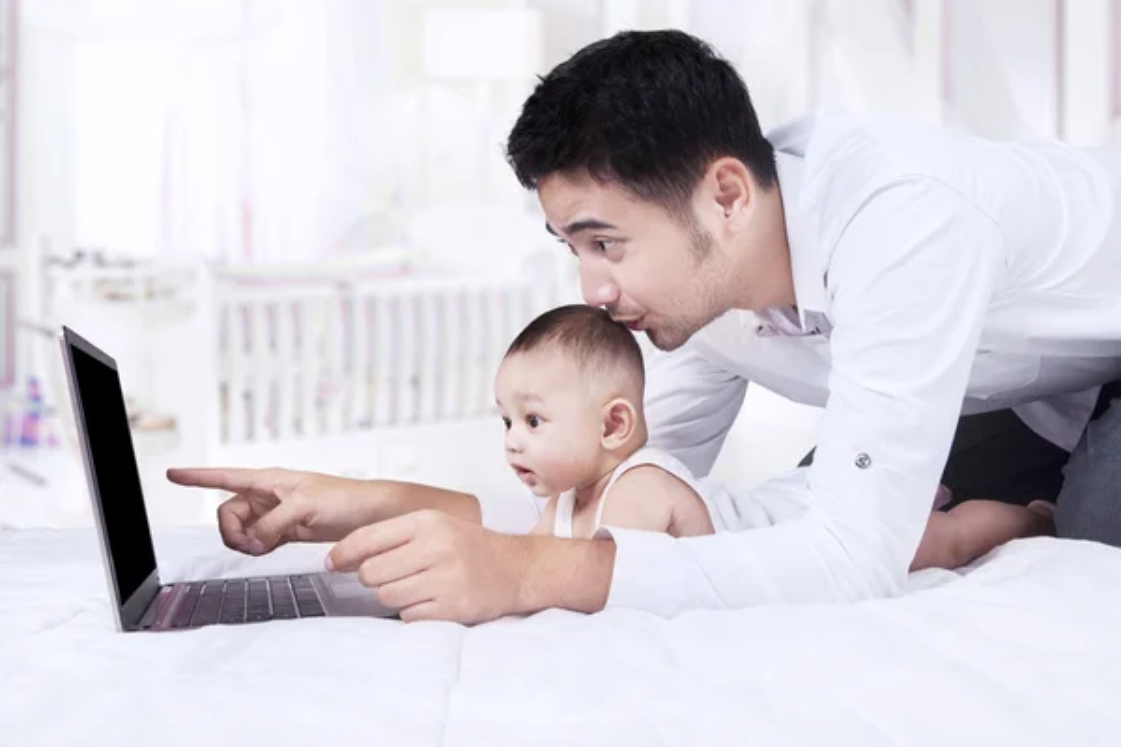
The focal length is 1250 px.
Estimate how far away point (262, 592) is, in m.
1.104
